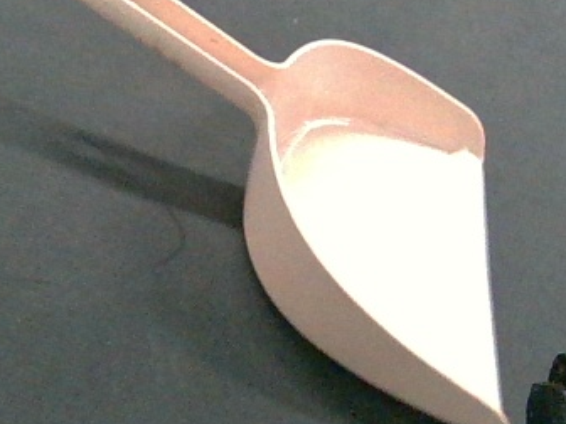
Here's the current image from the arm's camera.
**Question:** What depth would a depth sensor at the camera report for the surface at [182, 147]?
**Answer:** about 387 millimeters

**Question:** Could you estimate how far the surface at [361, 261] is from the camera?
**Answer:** about 372 millimeters

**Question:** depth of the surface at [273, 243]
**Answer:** about 309 millimeters

